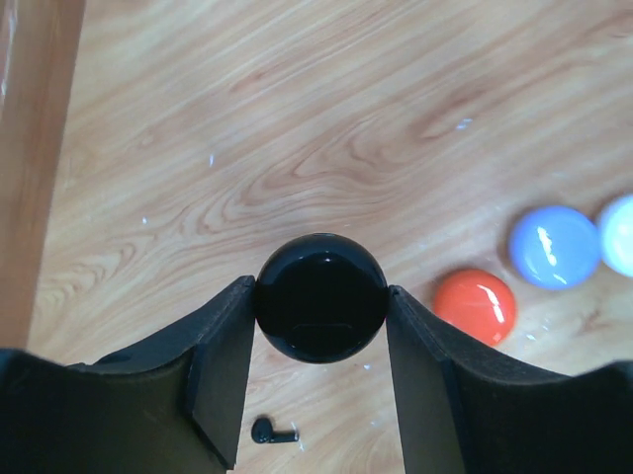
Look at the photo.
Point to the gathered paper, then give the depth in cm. no gathered paper in this image
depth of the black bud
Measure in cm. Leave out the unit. 26.9
